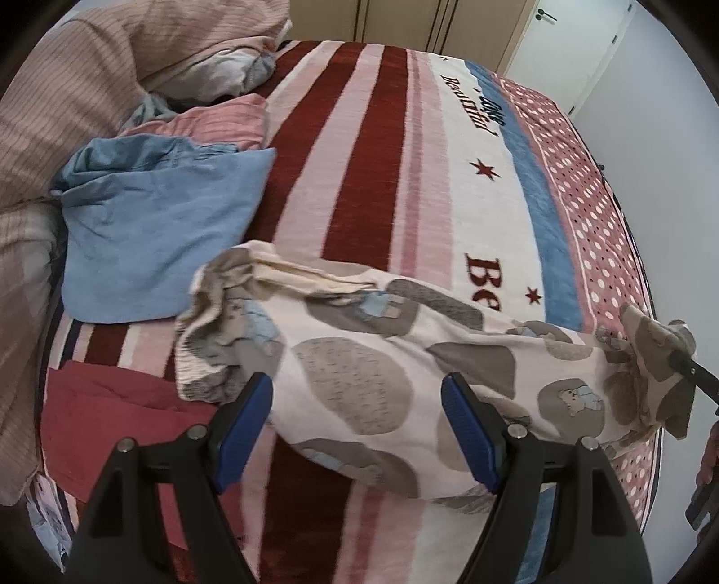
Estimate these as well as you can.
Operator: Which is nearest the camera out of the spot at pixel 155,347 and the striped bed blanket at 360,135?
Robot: spot at pixel 155,347
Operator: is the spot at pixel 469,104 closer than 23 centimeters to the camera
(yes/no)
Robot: no
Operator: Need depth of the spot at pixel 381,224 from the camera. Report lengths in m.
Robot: 0.319
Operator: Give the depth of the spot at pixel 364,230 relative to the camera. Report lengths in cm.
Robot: 31.4
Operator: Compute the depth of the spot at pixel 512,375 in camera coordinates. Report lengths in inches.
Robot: 10.1
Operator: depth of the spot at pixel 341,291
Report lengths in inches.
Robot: 10.0
